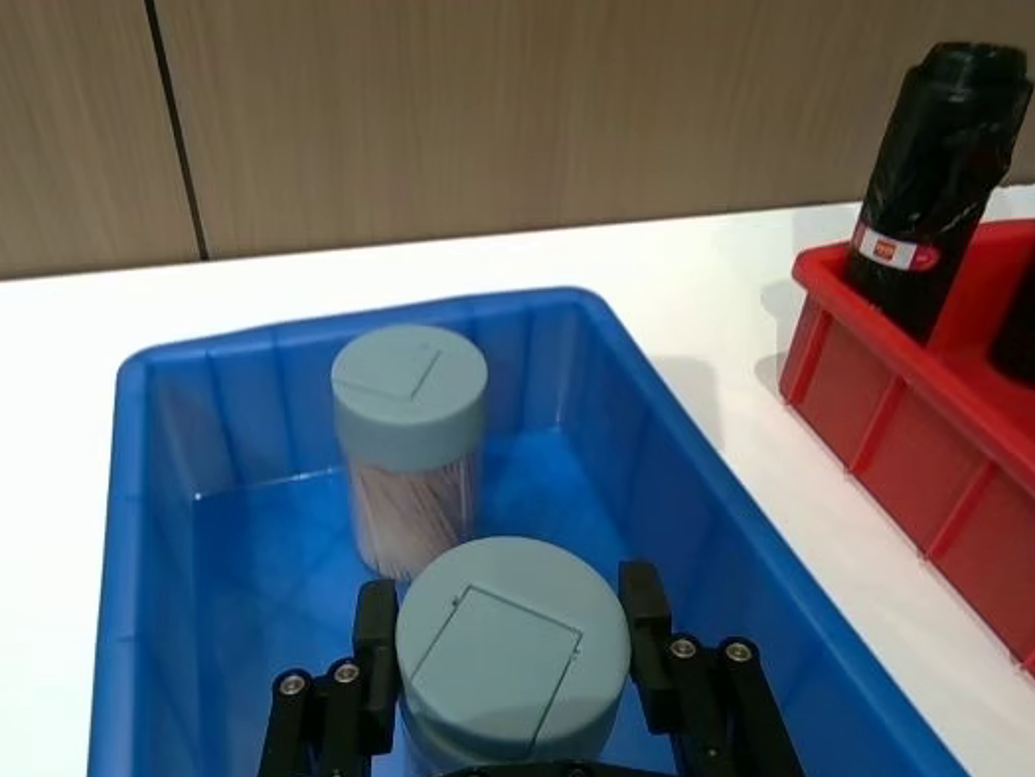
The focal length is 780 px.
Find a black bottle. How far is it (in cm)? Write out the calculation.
Location: (939, 163)
Opposite edges: (887, 316), (984, 44)
Size in the image = √((984 − 887)² + (316 − 44)²) = 289 px
Real size ≈ 10.3 cm
Depth = focal length × real size / size in the image = 780 × 10.3 / 289 = 27.8 cm
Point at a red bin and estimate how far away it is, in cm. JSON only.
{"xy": [947, 459], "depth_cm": 28.1}
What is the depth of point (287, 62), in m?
0.40
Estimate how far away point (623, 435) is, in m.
0.28
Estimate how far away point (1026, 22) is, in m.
0.50
